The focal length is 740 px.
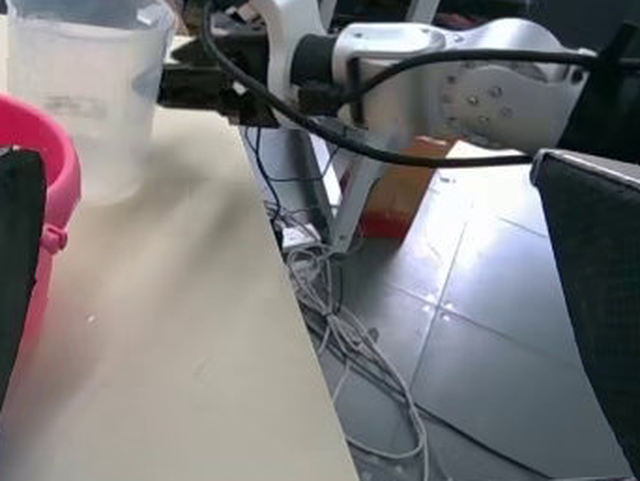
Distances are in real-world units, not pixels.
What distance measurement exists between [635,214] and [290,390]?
0.290 m

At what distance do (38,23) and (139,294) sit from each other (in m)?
0.152

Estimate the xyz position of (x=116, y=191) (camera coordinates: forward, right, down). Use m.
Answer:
(0.433, -0.124, -0.029)

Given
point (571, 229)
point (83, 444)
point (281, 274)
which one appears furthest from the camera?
point (281, 274)

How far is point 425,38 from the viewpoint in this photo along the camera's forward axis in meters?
0.413

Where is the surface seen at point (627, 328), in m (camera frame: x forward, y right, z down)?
(0.083, 0.033, 0.010)

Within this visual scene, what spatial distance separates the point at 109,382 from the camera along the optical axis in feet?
1.071

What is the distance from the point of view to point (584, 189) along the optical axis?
9.2 cm

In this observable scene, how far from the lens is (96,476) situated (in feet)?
0.945

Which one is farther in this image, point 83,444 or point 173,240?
point 173,240

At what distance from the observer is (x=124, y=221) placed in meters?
0.420

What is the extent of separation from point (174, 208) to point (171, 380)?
13.2 centimetres

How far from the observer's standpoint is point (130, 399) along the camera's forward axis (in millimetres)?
322

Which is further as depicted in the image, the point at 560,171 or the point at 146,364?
the point at 146,364

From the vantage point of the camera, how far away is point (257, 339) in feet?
1.234

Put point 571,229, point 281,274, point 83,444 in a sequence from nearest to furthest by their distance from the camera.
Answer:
point 571,229
point 83,444
point 281,274

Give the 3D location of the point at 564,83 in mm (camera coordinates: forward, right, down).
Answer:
(385, 126, -82)

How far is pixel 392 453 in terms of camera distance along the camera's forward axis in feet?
4.034

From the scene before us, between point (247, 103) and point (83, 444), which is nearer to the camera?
point (83, 444)

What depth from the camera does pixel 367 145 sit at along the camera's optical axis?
0.447 m

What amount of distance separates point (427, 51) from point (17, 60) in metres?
0.224

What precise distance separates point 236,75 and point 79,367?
0.648 feet

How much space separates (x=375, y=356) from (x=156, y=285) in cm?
103.9
